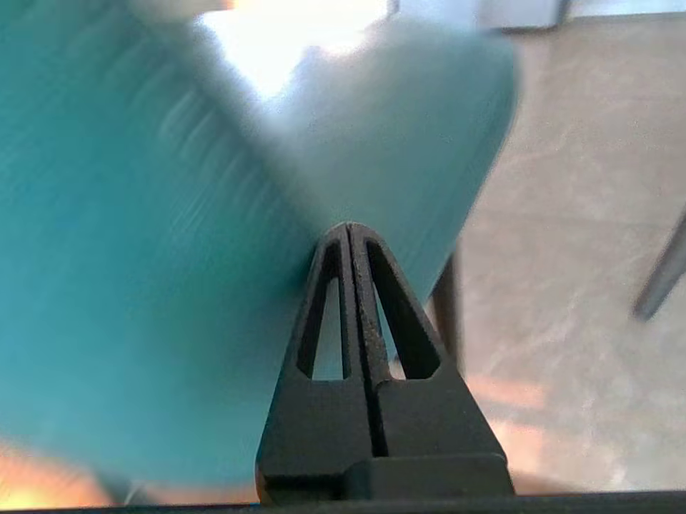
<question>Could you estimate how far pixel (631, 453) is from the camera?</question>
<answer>That's 0.708 meters.</answer>
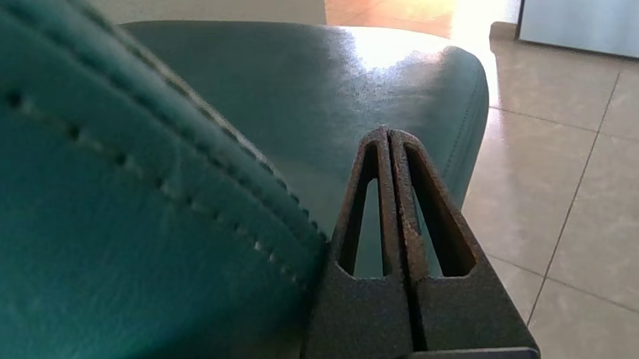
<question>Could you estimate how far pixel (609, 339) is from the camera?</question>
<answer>That's 0.759 meters.</answer>
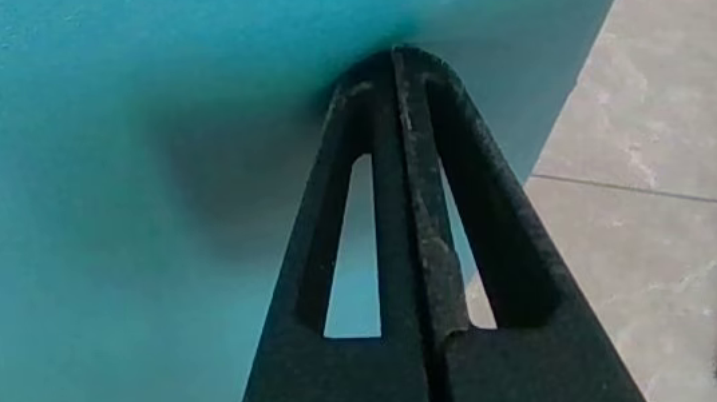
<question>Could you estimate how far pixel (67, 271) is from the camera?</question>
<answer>That's 0.142 meters.</answer>
